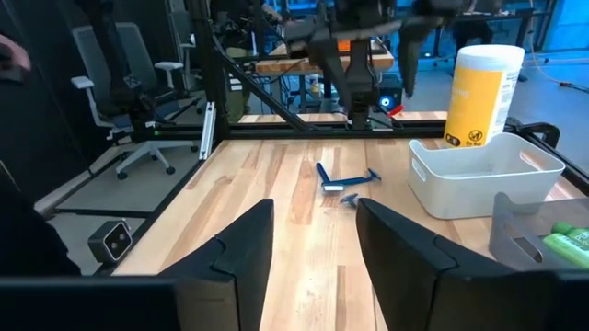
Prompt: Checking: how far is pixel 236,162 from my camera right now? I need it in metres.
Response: About 0.693 m.

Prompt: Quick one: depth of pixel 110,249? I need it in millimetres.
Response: About 416 mm.

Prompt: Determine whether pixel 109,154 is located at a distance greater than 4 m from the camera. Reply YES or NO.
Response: NO.

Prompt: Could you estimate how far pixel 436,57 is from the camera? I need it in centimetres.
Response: About 408.4 cm.

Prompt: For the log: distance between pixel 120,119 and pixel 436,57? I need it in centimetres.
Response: About 392.3 cm.

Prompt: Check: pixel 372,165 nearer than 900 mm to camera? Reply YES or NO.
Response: YES.

